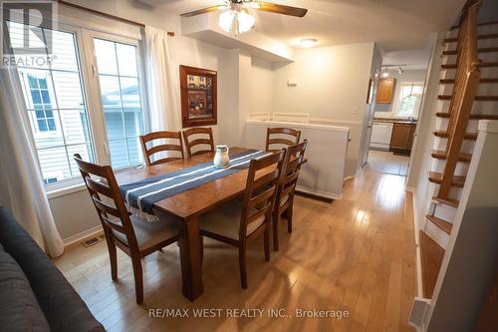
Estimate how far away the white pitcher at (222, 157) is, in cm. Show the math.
Endpoints: (221, 144), (221, 167)
Physical span: about 20.0 cm
Span in the image = 167 - 144 = 23 px
Focal length: about 230 px
Depth = focal length * physical span / span in the image = 230 * 20.0 / 23 = 200.0 cm
